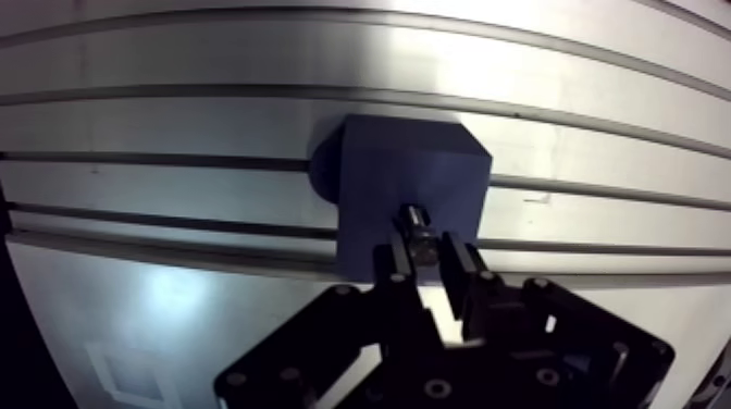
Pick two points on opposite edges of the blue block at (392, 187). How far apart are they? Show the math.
Real span ≈ 8.1 cm
Opposite edges: (337, 205), (490, 156)
Span in the image = sqrt((490 - 337)^2 + (205 - 156)^2) = 161 px
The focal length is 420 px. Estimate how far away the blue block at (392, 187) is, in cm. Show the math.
Depth = focal length * real span / span in the image = 420 * 8.1 / 161 = 21.1 cm
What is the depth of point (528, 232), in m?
0.291
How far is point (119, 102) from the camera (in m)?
0.257
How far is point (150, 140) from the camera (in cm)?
26.9
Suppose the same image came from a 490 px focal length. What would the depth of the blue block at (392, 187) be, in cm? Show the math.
Depth = focal length * real span / span in the image = 490 * 8.1 / 161 = 24.7 cm
